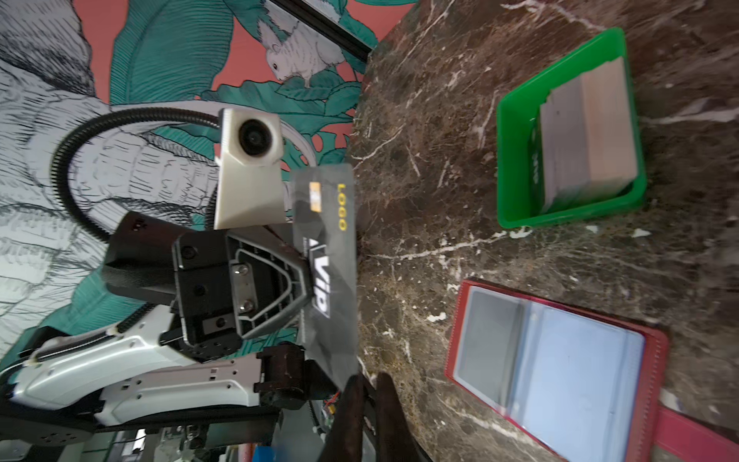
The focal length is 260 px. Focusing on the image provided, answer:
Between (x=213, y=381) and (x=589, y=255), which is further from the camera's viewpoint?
(x=213, y=381)

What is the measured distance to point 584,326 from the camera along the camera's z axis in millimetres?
190

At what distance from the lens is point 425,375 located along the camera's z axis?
320 mm

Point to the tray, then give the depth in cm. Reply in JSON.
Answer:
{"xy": [516, 160], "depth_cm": 25.4}

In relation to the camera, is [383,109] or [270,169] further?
[383,109]

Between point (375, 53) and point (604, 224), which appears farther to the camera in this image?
point (375, 53)

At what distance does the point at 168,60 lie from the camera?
567mm

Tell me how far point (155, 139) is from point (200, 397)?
51.8 cm

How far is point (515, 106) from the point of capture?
0.844ft

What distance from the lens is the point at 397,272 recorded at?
0.415m

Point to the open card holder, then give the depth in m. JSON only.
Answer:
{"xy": [560, 360], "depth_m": 0.198}

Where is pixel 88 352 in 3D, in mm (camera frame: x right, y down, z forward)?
(-294, 110, 272)

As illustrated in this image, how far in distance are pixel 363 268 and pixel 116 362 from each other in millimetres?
359

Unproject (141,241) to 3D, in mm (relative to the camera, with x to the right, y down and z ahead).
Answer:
(-175, 1, 200)

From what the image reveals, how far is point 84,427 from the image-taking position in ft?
1.048

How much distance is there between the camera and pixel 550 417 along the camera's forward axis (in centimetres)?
19.7

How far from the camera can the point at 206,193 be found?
624mm

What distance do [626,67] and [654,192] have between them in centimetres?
8.3

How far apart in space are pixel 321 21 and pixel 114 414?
869mm
